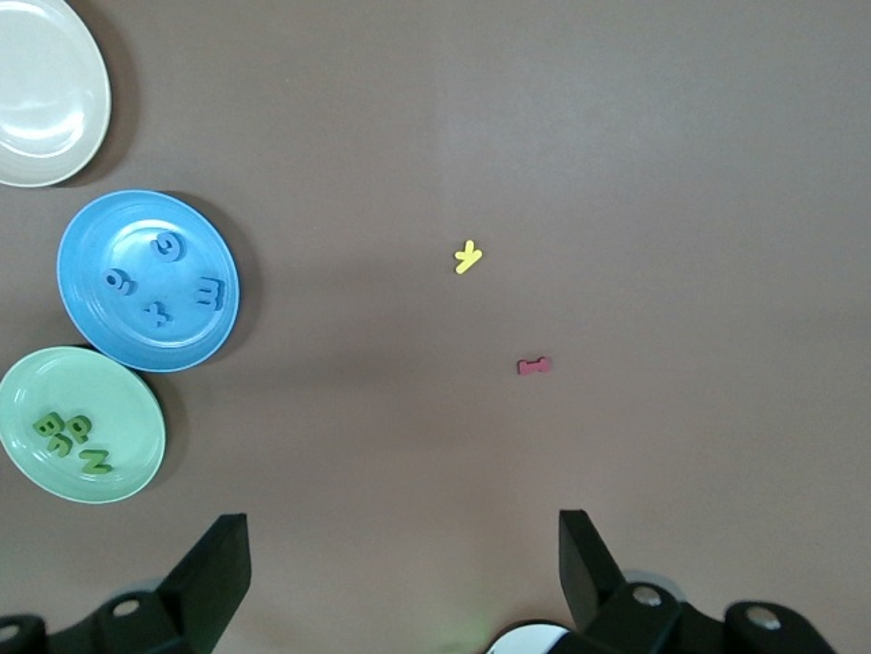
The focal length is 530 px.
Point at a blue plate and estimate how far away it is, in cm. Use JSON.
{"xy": [146, 271], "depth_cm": 57.9}
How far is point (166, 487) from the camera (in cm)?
65.5
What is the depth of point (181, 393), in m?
0.621
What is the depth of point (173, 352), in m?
0.591
